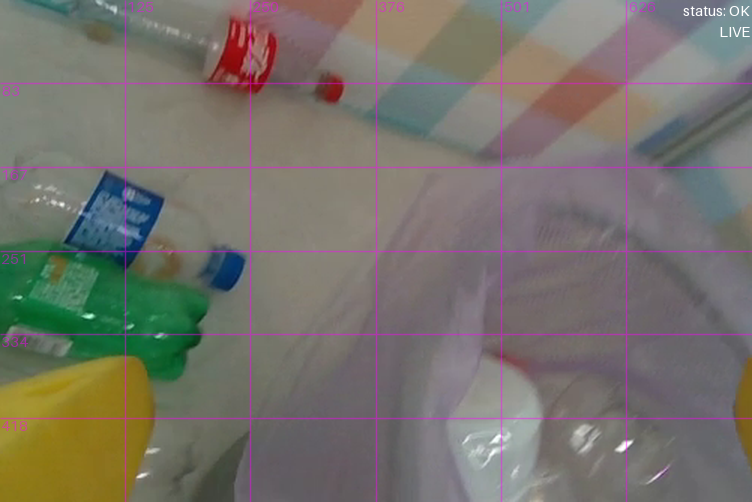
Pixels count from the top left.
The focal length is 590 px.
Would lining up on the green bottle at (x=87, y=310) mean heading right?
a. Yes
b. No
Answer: b
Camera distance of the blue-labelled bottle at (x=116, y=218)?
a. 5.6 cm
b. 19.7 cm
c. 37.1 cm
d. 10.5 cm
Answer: c
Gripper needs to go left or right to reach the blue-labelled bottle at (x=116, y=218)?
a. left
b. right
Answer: a
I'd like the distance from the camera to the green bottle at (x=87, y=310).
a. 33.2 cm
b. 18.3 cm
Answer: a
